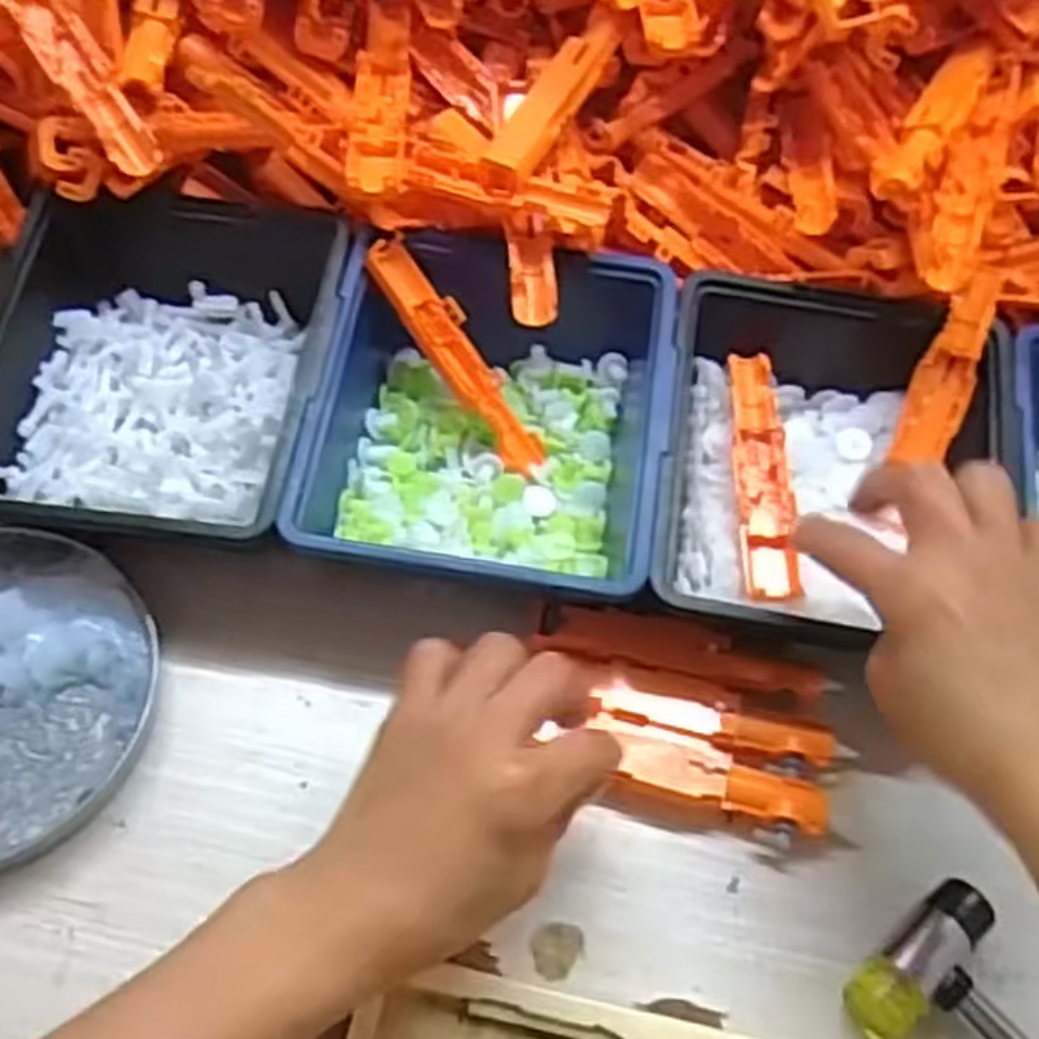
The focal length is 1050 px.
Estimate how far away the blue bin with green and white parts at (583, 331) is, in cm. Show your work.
Edge pixels: (316, 386), (667, 441)
Actual span ≈ 15.3 cm
Span in the image = √((667 − 316)² + (441 − 386)²) = 355 px
Depth = focal length × actual span ÷ span in the image = 1050 × 15.3 ÷ 355 = 45.3 cm
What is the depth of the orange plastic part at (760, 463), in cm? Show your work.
Edge pixels: (752, 356), (774, 602)
Actual span ≈ 10.8 cm
Span in the image = √((774 − 752)² + (602 − 356)²) = 247 px
Depth = focal length × actual span ÷ span in the image = 1050 × 10.8 ÷ 247 = 45.9 cm
